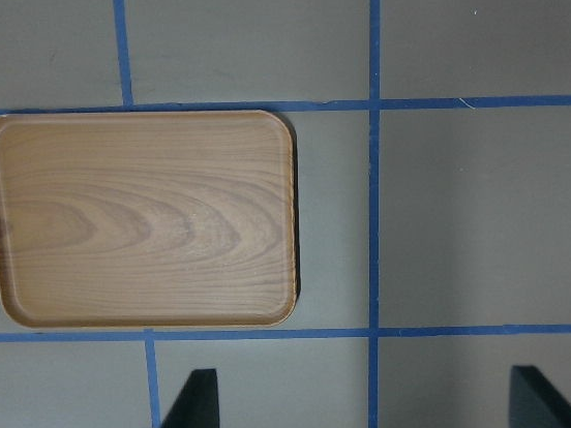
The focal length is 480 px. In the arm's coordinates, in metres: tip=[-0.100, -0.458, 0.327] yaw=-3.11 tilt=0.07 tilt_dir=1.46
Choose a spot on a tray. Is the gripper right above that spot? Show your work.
Tray: pixel (136, 218)
Going straight down, the gripper lands at: (338, 206)
Gap right in the picture ≈ -0.209 m
Gap up in the picture ≈ -0.012 m
Picture right, in the arm's axes = (cos(yaw), sin(yaw)) = (cos(-3.11), sin(-3.11)) = (-1.000, -0.032)
Picture up, in the arm's axes = (-sin(yaw), cos(yaw)) = (0.032, -1.000)
Move = gap right * picture right + gap up * picture up = -0.209 * (-1.000, -0.032) + (-0.012) * (0.032, -1.000) = (0.209, 0.019) m
New position = tip + move = (-0.100, -0.458) + (0.209, 0.019) = (0.109, -0.439) m
Length of the move = sqrt(0.209^2 + 0.019^2) = 0.210 m
Lined up (within 0.02 m)? 0.210 >= 0.02, so no
